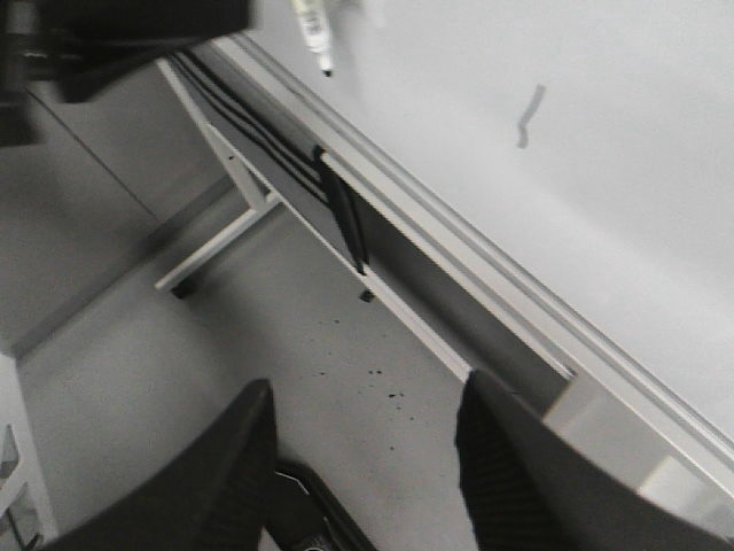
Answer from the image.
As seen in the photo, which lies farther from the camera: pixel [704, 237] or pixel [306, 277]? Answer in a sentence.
Of pixel [704, 237] and pixel [306, 277], the camera is farther from pixel [306, 277].
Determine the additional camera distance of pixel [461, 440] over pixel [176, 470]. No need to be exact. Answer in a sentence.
The offset in depth of pixel [461, 440] relative to pixel [176, 470] is 0.03 metres.
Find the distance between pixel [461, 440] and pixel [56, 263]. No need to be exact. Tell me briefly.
The 3D distance between pixel [461, 440] and pixel [56, 263] comes to 1.29 metres.
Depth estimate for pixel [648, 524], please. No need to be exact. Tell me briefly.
Pixel [648, 524] has a depth from the camera of 0.06 metres.
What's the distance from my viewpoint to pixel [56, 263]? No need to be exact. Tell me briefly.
Pixel [56, 263] sits 1.21 metres from the camera.
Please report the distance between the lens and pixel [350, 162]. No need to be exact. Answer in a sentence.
Relative to the camera, pixel [350, 162] sits at a depth of 0.46 metres.
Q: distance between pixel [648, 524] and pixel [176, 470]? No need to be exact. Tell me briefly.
Going straight from pixel [648, 524] to pixel [176, 470] covers 0.06 metres.
